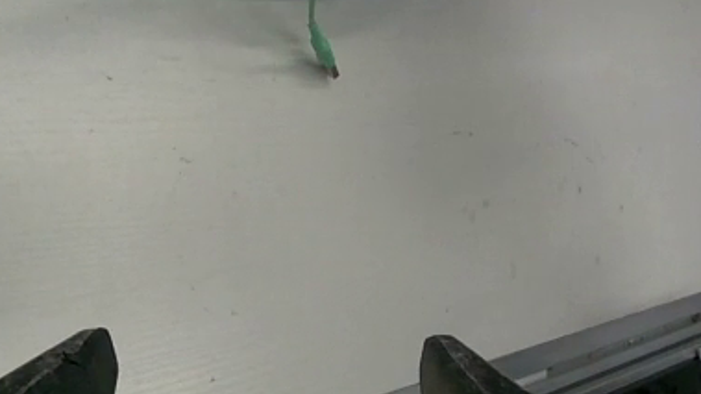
From the jaws, how far left or right is the small plug at pixel (329, 69), in metres?
Right: 0.026m
How much more forward travel do the fingers need to be level with the small plug at pixel (329, 69), in metres?
0.281m
